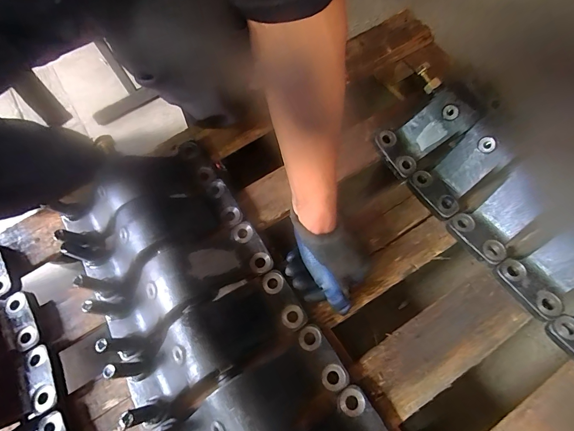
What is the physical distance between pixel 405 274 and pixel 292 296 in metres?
0.163

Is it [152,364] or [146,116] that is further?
[146,116]

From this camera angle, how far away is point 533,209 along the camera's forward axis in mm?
411

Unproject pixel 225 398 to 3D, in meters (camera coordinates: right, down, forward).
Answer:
(-0.061, 0.182, 0.337)

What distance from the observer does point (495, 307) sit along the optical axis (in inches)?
16.30

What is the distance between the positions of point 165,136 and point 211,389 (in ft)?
1.745

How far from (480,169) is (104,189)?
0.511 m

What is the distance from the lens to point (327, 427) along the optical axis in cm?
37.4

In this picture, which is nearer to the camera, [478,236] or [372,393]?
[372,393]

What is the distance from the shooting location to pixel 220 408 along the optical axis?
33.6 cm

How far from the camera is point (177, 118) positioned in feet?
2.394

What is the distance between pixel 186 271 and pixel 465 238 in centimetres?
36.7

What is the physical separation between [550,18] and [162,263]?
34.05 inches

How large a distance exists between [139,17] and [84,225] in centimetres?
35.4

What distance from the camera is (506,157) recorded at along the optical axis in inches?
16.73

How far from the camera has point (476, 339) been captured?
0.405 metres

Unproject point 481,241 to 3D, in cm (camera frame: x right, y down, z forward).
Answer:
(26.5, 3.5, 43.9)

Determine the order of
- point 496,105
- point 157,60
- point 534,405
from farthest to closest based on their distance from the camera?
point 496,105 > point 534,405 > point 157,60

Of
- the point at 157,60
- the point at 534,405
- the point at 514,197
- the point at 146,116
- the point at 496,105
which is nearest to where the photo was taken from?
the point at 157,60

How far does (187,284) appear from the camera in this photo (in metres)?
0.391

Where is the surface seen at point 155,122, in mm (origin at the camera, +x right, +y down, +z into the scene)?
(-292, -206, 741)

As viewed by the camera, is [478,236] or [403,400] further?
[478,236]

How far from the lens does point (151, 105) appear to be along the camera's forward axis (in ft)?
2.445
